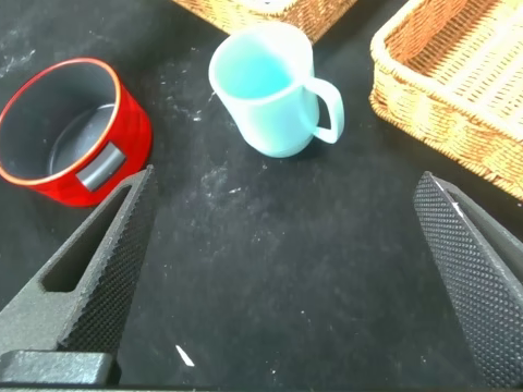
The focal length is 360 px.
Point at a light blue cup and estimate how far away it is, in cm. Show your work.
Position in the image: (266, 86)
Opposite edges: (241, 30), (307, 143)
Size in pixels = sqrt((307 - 241)^2 + (143 - 30)^2) = 131 px
True size ≈ 10.7 cm
Depth = focal length * true size / size in pixels = 360 * 10.7 / 131 = 29.4 cm
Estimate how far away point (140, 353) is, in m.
0.302
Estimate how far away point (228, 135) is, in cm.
36.5
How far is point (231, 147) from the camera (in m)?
0.359
